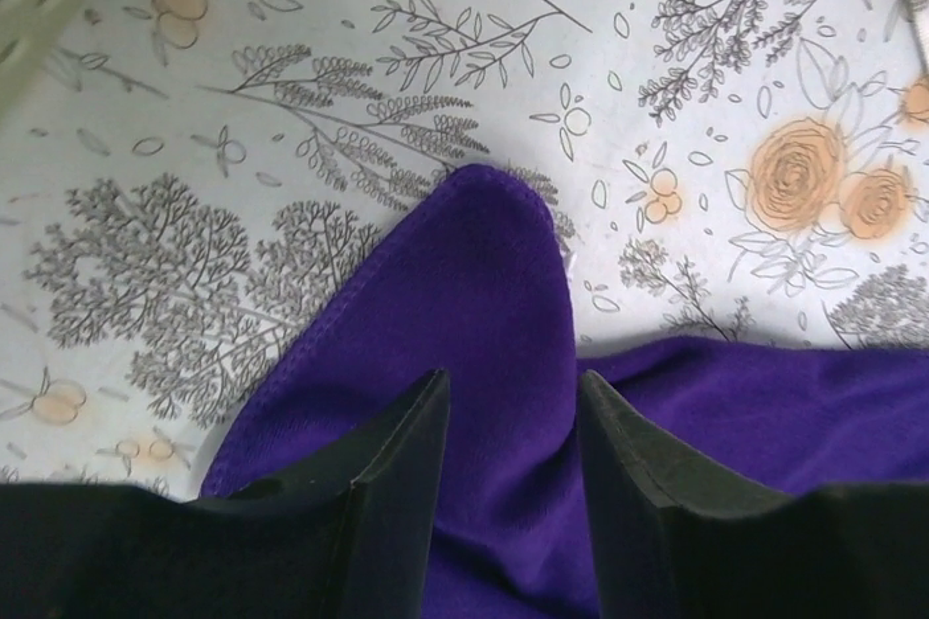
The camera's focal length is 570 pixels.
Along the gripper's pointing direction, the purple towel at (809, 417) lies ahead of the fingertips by 3.9 centimeters.
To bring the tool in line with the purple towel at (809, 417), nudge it right.
